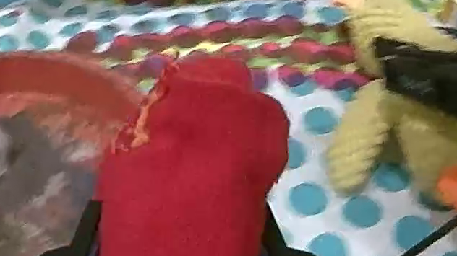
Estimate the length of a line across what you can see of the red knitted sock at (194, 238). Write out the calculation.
Actual size ≈ 3.8 cm
Edges: (99, 220), (261, 251)
Size in pixels = sqrt((261 - 99)^2 + (251 - 220)^2) = 165 px
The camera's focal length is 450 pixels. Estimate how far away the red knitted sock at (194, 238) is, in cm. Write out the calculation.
Distance = focal length * actual size / size in pixels = 450 * 3.8 / 165 = 10.4 cm
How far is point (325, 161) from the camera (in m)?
0.273
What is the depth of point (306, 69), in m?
0.336
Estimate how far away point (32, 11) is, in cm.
43.0
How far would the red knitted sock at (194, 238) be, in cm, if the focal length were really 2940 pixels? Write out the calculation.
Distance = focal length * actual size / size in pixels = 2940 * 3.8 / 165 = 67.7 cm
